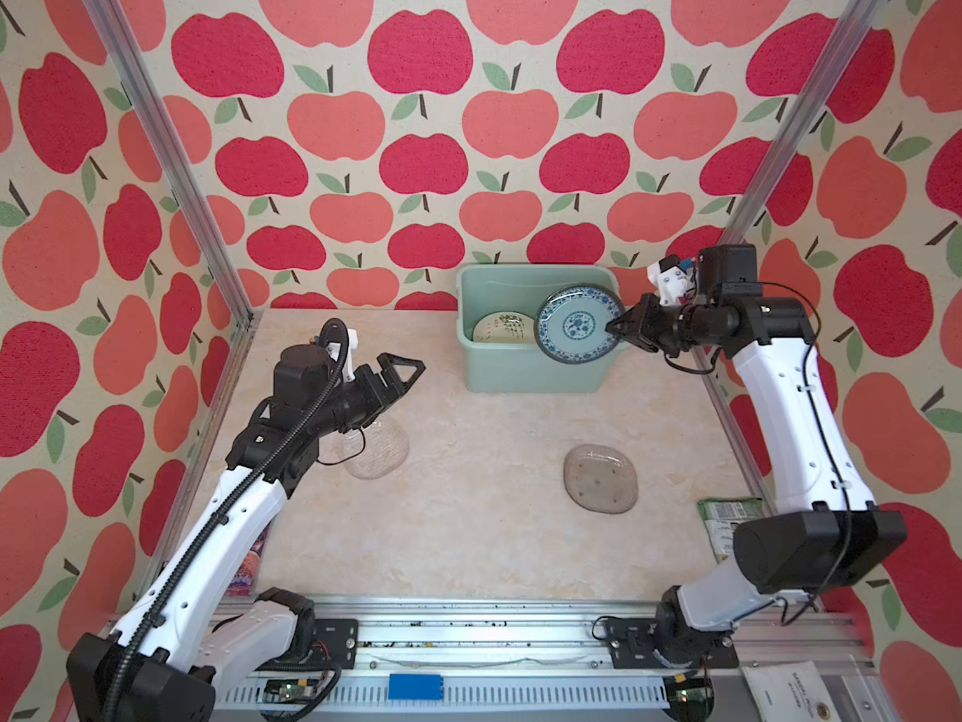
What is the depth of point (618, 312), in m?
0.76
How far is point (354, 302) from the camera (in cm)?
125.6
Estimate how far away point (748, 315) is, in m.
0.51
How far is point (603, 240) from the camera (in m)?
1.12
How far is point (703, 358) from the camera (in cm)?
120.4
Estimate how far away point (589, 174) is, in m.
0.99
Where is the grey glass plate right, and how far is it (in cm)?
(598, 477), 94.1 cm
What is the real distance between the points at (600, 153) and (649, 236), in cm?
25.6
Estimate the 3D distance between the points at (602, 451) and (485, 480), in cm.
25.4
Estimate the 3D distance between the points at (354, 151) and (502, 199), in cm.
32.9
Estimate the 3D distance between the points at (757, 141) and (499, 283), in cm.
57.5
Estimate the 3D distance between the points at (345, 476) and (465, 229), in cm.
61.5
